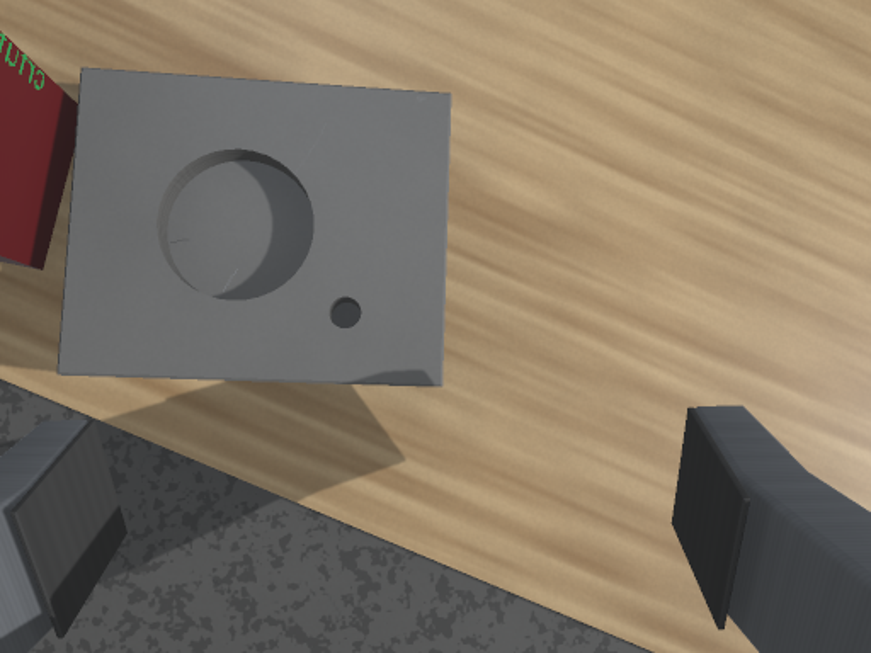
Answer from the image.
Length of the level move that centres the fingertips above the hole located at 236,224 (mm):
52mm
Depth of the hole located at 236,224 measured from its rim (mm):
7mm
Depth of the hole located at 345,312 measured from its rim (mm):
9mm
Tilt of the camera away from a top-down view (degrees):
7°
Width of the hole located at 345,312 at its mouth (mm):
6mm
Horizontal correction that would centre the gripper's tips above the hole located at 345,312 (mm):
28mm
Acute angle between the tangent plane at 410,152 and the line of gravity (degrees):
90°
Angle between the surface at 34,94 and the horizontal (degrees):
90°
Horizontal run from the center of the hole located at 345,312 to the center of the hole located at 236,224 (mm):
26mm
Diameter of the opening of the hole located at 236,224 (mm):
29mm
